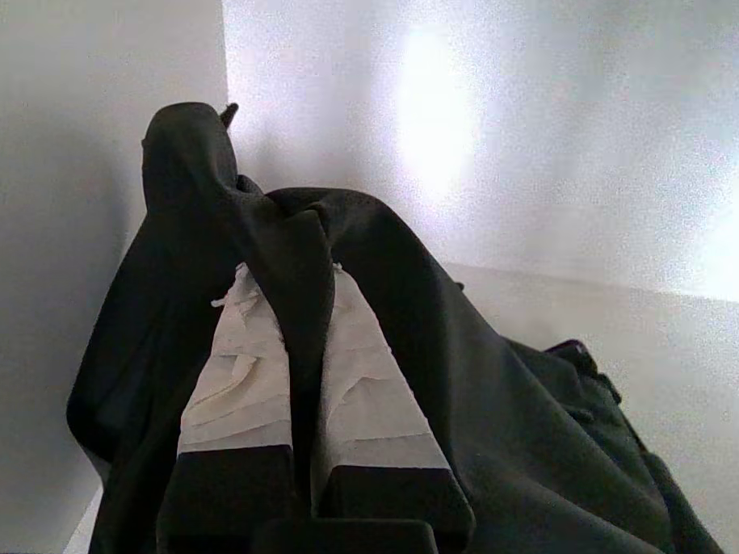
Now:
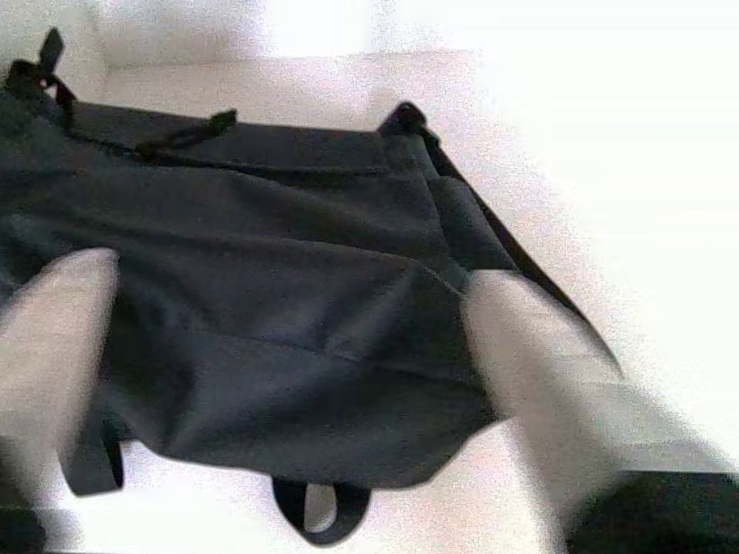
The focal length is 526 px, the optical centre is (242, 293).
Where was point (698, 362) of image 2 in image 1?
out of view
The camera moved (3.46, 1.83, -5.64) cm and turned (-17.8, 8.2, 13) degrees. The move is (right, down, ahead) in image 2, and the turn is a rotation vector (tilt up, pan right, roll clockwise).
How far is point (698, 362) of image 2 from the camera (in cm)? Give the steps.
Same point in image 1: out of view, so can't triangulate
Estimated depth ≈ 35.9 cm
